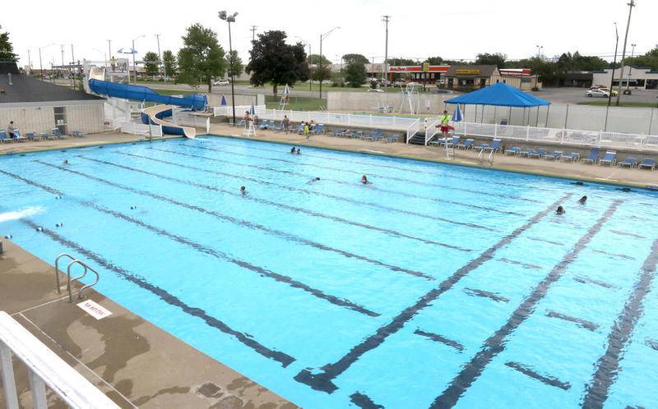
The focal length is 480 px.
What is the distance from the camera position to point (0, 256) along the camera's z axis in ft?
31.0

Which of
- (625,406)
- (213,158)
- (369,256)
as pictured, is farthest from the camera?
(213,158)

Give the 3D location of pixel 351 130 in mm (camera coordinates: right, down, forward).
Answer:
(1448, -4764, 30422)

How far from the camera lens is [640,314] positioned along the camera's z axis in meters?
8.70

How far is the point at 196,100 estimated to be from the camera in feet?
105

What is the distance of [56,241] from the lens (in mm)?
12031

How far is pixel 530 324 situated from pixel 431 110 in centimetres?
3835

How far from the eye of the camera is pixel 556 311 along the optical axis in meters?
8.79

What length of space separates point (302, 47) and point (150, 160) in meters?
38.7

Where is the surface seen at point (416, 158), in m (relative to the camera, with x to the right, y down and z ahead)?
(4.23, -2.20, 22.94)

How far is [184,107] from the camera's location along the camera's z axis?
32406 millimetres

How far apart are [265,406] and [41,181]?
55.8 ft

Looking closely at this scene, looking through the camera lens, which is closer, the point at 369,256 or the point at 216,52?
the point at 369,256

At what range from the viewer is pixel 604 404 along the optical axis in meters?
6.34

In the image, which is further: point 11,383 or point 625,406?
point 625,406

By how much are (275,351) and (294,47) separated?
52.9 m

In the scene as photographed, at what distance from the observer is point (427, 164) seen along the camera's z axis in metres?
22.3

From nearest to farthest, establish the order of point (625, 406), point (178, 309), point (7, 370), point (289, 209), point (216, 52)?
point (7, 370), point (625, 406), point (178, 309), point (289, 209), point (216, 52)

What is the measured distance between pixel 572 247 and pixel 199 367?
10.0 metres

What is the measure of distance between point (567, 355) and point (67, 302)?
25.7 ft

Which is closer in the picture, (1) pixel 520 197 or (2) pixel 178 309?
(2) pixel 178 309

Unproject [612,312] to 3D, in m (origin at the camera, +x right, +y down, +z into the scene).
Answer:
(5.25, 2.00, 8.80)

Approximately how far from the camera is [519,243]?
1233cm
